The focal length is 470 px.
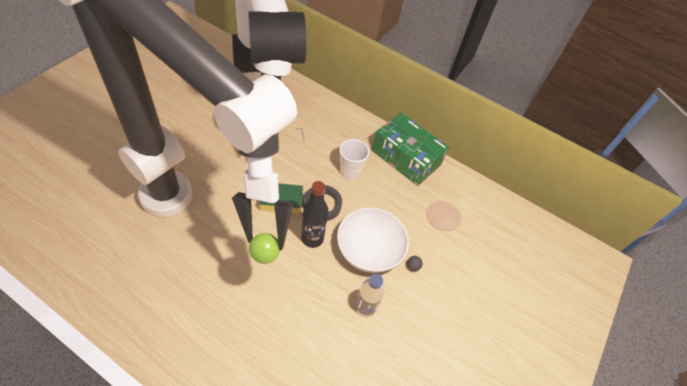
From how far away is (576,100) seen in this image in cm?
259.0

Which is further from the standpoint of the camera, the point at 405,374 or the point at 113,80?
the point at 405,374

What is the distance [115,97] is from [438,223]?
2.757 ft

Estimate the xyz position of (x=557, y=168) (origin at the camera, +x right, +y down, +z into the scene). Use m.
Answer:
(0.633, -0.074, 1.388)

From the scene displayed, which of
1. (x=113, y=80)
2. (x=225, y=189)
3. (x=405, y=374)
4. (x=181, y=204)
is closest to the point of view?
(x=113, y=80)

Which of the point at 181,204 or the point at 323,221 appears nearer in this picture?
the point at 323,221

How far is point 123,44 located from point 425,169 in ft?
2.627

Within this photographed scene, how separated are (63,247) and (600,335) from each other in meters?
1.326

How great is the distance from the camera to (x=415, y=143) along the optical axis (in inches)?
52.54

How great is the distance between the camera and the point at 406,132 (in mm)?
1357

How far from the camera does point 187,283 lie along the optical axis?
111.5cm

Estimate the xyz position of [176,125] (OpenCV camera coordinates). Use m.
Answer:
(-0.492, -0.198, 1.387)

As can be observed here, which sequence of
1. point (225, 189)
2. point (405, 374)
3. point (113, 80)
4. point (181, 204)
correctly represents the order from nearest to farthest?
point (113, 80) < point (405, 374) < point (181, 204) < point (225, 189)

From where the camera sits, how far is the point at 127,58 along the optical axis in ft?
2.794

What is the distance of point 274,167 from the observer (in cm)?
134.0

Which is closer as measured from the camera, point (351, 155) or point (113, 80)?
point (113, 80)

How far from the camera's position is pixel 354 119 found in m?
1.482

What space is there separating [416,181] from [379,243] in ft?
0.764

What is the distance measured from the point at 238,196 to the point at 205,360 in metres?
0.378

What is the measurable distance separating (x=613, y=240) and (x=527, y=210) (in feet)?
1.090

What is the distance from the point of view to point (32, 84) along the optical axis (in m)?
1.417

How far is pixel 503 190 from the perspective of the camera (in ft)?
4.546

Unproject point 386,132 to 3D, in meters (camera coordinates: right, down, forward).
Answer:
(0.122, -0.175, 1.348)
